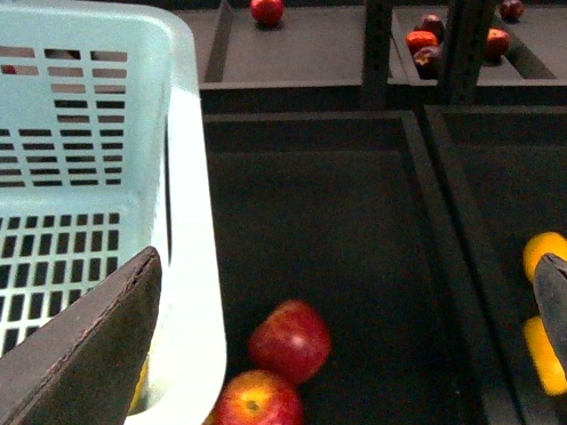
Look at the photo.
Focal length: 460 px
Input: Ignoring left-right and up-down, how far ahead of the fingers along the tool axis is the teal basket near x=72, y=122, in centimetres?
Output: 25.1 centimetres.
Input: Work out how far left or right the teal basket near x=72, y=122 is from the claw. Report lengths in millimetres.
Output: 197 millimetres to the left.
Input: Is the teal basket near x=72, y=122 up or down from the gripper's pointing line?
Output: Down.
